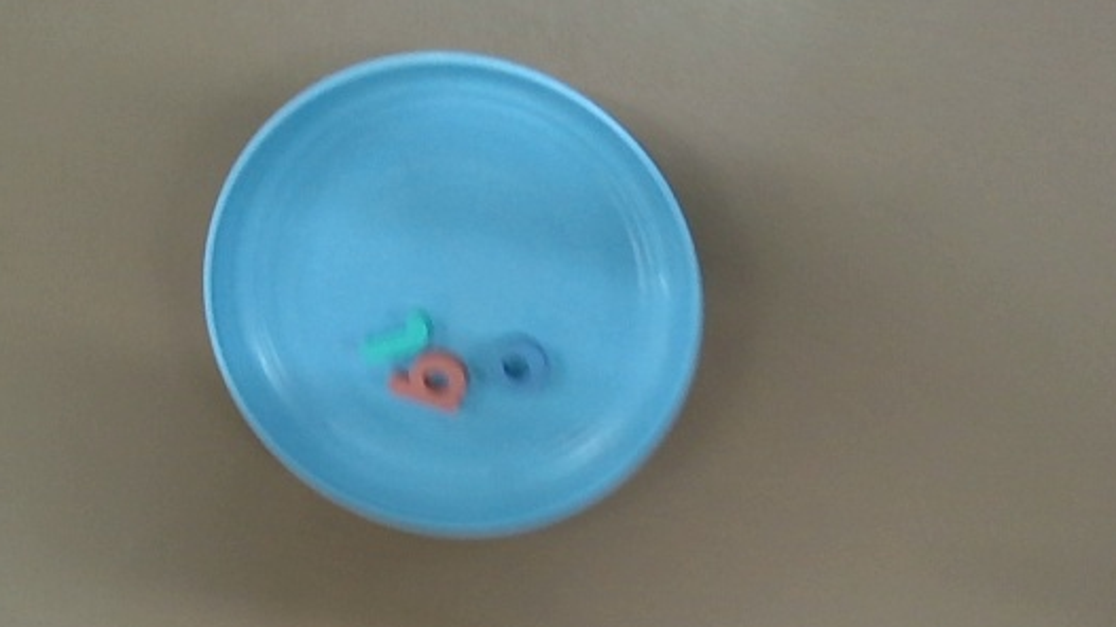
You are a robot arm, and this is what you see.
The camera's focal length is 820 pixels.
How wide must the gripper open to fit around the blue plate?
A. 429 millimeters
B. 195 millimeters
B

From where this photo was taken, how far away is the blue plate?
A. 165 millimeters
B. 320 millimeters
B

